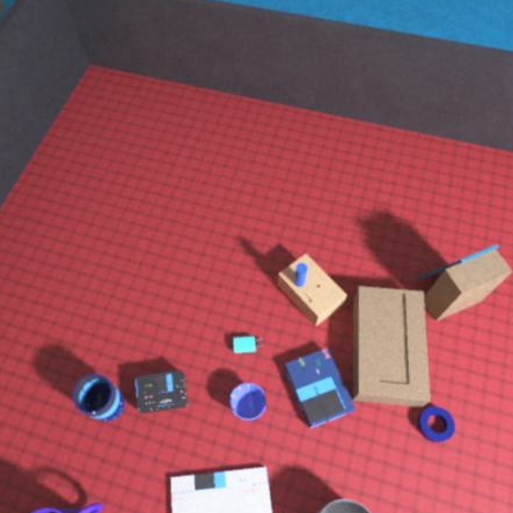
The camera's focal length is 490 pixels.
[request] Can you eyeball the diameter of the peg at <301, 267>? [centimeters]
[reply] 2.0
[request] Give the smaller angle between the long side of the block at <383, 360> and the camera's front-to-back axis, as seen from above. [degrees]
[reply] 6
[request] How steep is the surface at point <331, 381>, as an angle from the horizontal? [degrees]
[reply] 0
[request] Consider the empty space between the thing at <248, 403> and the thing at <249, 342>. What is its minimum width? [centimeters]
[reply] 7.3
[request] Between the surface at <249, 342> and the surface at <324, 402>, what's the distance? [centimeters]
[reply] 16.8
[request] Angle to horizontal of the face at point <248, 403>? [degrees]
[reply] 0
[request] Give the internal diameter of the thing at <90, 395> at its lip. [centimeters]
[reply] 5.9
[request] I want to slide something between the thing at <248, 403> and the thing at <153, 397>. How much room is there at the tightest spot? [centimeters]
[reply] 7.6
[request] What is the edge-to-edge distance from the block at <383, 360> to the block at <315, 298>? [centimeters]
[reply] 2.1
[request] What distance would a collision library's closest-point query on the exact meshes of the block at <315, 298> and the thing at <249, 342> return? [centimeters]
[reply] 9.6
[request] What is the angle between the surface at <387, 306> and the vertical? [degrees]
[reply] 90
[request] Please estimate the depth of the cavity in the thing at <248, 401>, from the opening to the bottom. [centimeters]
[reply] 3.9
